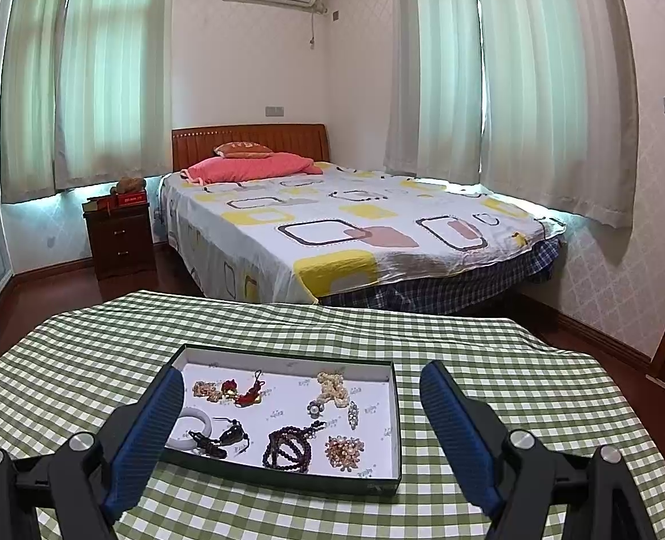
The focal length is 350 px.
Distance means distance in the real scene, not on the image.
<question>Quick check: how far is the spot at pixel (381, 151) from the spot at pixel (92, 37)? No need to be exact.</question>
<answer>234 cm.</answer>
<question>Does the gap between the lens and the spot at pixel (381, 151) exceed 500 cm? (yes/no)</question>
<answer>No.</answer>
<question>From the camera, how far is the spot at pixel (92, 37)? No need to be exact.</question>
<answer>161 cm.</answer>
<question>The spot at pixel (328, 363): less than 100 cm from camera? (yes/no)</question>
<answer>Yes.</answer>
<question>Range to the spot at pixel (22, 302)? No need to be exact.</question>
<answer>163 cm.</answer>
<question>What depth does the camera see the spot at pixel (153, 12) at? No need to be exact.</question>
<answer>179 cm.</answer>
